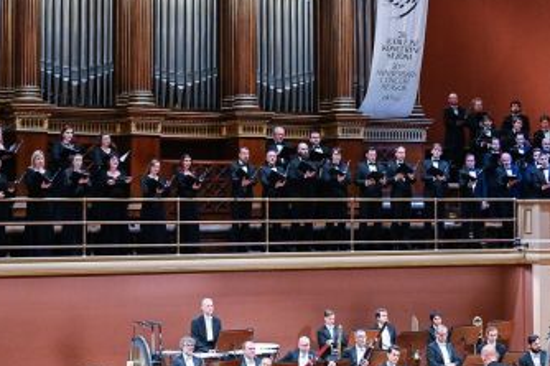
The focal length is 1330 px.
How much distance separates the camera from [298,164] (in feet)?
53.8

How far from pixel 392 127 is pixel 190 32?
3.21 metres

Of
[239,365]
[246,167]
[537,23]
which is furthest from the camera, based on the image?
[537,23]

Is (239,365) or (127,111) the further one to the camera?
(127,111)

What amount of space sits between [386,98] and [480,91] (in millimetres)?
3217

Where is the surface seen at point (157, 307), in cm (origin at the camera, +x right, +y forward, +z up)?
(-135, 1551, -143)

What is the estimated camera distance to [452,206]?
17.7m

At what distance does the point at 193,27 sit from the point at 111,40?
1172 mm

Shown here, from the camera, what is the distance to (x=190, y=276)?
15700mm

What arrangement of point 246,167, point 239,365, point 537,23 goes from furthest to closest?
point 537,23 > point 246,167 > point 239,365

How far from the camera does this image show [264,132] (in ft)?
59.2

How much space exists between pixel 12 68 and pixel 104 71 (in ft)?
4.11

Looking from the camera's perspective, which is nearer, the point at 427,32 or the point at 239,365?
the point at 239,365

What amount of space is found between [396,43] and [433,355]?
4.76 meters

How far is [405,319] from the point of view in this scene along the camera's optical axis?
17018mm

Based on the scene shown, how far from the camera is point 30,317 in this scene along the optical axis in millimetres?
14847

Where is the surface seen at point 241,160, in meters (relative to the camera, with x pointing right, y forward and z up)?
(-0.41, 16.14, 0.27)

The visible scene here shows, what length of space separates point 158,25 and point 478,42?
18.0ft

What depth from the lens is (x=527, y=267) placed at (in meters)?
17.2

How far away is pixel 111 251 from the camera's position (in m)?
15.6

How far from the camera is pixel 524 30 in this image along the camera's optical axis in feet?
65.4

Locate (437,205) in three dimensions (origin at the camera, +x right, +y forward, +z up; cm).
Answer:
(213, 1736, -29)
